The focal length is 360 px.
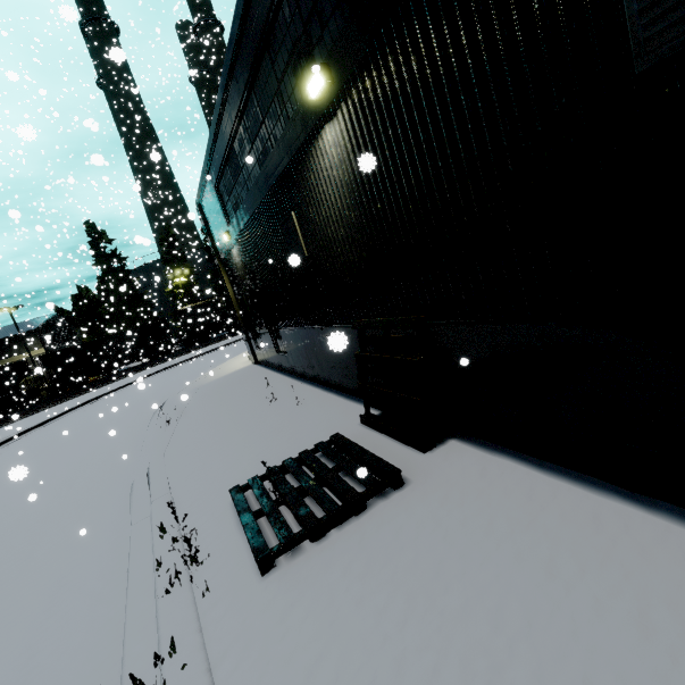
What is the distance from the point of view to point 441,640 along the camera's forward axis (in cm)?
269

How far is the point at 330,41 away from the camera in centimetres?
507

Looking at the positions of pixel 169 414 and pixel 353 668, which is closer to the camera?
pixel 353 668

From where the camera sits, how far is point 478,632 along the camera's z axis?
2.68 m

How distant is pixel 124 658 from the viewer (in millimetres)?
3693

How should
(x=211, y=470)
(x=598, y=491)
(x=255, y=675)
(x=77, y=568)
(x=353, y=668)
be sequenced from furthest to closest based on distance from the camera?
(x=211, y=470)
(x=77, y=568)
(x=598, y=491)
(x=255, y=675)
(x=353, y=668)

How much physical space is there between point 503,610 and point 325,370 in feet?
23.8

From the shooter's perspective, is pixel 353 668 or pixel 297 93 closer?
pixel 353 668

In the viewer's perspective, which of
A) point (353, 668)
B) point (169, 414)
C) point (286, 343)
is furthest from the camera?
point (169, 414)

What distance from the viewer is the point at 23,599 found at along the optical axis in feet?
17.6

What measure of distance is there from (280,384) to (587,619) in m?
10.3

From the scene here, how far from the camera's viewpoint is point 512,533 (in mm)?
3403

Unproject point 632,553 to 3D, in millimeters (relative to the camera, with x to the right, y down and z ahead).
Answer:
(2264, 1651, 2860)

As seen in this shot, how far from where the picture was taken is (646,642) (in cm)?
229

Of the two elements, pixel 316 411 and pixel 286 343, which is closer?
pixel 316 411

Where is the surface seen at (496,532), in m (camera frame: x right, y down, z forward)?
(1.47, 1.80, 3.48)

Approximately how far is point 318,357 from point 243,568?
609cm

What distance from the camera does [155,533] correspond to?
537 centimetres

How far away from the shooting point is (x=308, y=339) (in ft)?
32.8

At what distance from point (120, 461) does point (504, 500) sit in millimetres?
10331

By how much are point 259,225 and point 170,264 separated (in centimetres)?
4358

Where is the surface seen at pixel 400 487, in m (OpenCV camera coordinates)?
(0.73, 1.83, 4.62)

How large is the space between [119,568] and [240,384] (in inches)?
351
